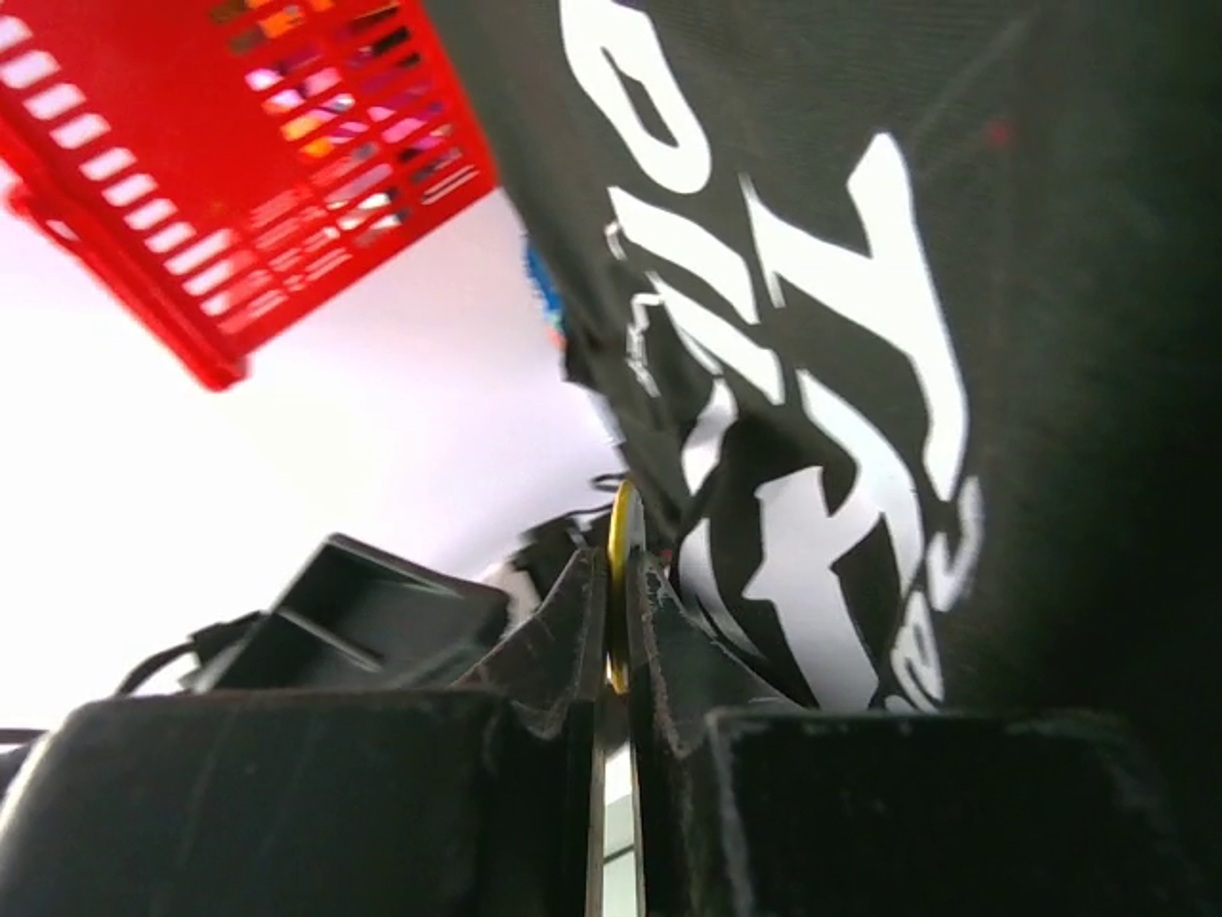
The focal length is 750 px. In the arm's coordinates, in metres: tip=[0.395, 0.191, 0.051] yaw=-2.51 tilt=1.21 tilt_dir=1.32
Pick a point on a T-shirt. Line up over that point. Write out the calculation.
T-shirt: pixel (881, 253)
Spot straight below the gripper: (777, 483)
Offset right in the picture ≈ -0.019 m (as if seen from straight overhead; perspective puts the point's pixel right of the landing spot)
Offset up in the picture ≈ 0.083 m
Picture right, in the arm's axes = (cos(yaw), sin(yaw)) = (cos(-2.51), sin(-2.51)) = (-0.807, -0.590)
Picture up, in the arm's axes = (-sin(yaw), cos(yaw)) = (0.590, -0.807)
Move = offset right × picture right + offset up × picture up = -0.019 × (-0.807, -0.590) + 0.083 × (0.590, -0.807) = (0.064, -0.056) m
Goal = tip + move = (0.395, 0.191) + (0.064, -0.056) = (0.459, 0.135) m
Length of the move = √(0.064² + (-0.056)²) = 0.085 m
Lined up already (within 0.02 m)? 0.085 ≥ 0.02, so no
